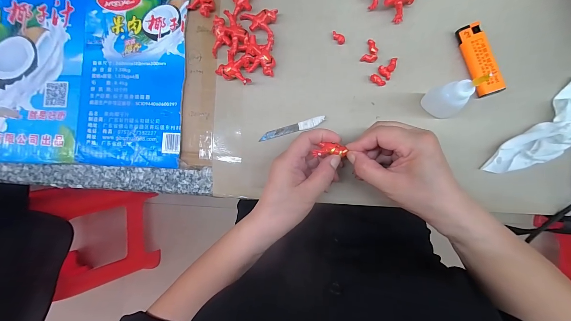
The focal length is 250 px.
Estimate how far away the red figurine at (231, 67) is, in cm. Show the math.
Endpoints: (215, 70), (251, 81)
Actual size ≈ 4.6 cm
Apparent size = √((251 − 215)² + (81 − 70)²) = 38 px
Distance from the camera = focal length × actual size ÷ apparent size = 250 × 4.6 ÷ 38 = 30.3 cm
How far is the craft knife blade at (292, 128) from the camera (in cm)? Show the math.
Endpoints: (259, 139), (325, 119)
Actual size ≈ 8.3 cm
Apparent size = √((325 − 259)² + (139 − 119)²) = 69 px
Distance from the camera = focal length × actual size ÷ apparent size = 250 × 8.3 ÷ 69 = 30.1 cm
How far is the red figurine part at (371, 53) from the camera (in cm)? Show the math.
Endpoints: (372, 39), (363, 62)
Actual size ≈ 2.9 cm
Apparent size = √((372 − 363)² + (62 − 39)²) = 25 px
Distance from the camera = focal length × actual size ÷ apparent size = 250 × 2.9 ÷ 25 = 29.0 cm
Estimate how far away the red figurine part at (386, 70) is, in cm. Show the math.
Endpoints: (397, 58), (385, 80)
Actual size ≈ 2.9 cm
Apparent size = √((397 − 385)² + (80 − 58)²) = 25 px
Distance from the camera = focal length × actual size ÷ apparent size = 250 × 2.9 ÷ 25 = 29.0 cm
